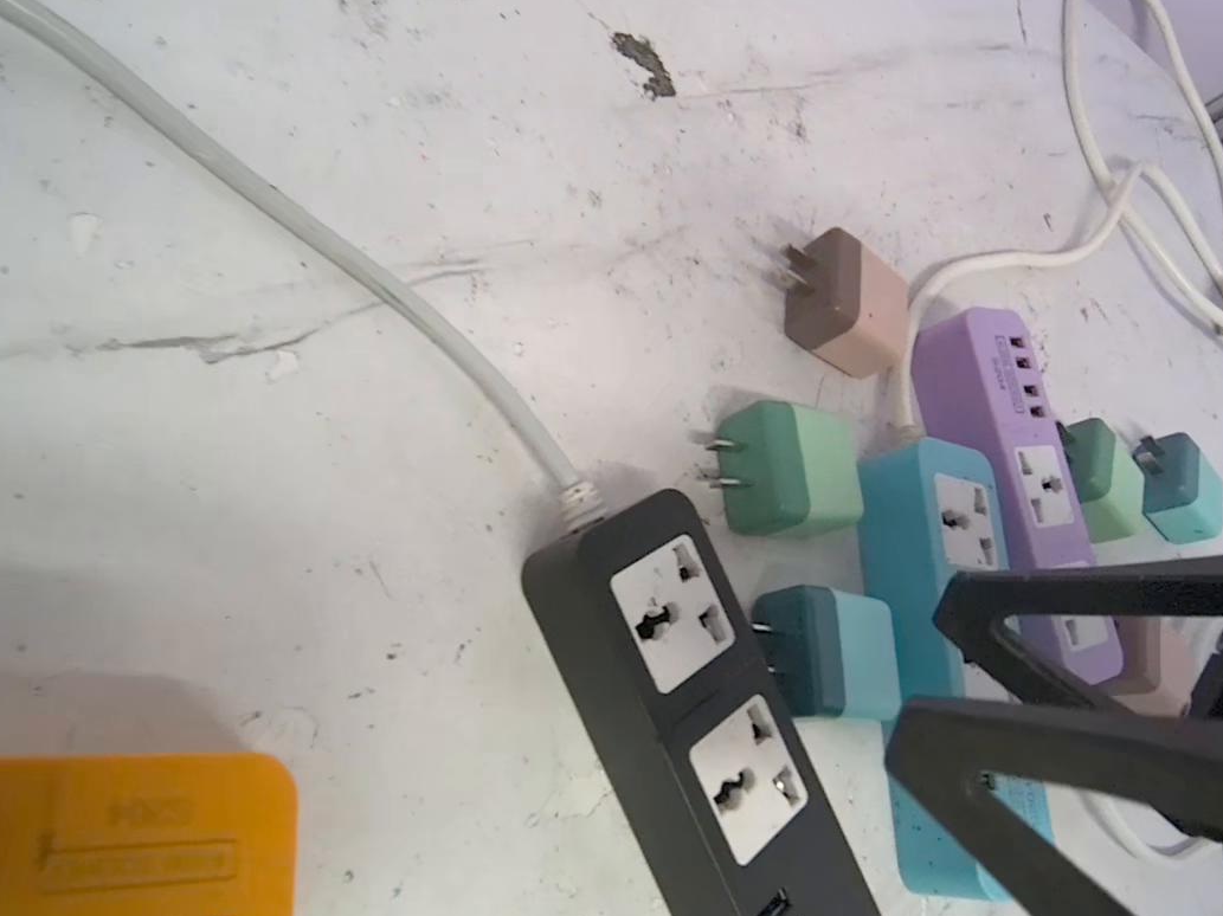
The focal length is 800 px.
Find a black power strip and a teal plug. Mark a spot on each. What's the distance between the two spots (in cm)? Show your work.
Black power strip: pixel (657, 655), depth ≈ 22.2 cm
Teal plug: pixel (1107, 477), depth ≈ 38.5 cm
Gap in the image plane ≈ 24.8 cm
Depth gap = 38.5 − 22.2 = 16.3 cm
Distance = √(gap in the image plane² + depth gap²) = √(24.8² + 16.3²) = 29.7 cm
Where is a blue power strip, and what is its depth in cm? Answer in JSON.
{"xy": [926, 531], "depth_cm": 29.9}
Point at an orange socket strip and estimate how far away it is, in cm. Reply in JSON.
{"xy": [121, 846], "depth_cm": 15.1}
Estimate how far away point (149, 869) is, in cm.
15.2
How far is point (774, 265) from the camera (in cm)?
33.7
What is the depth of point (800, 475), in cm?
27.4
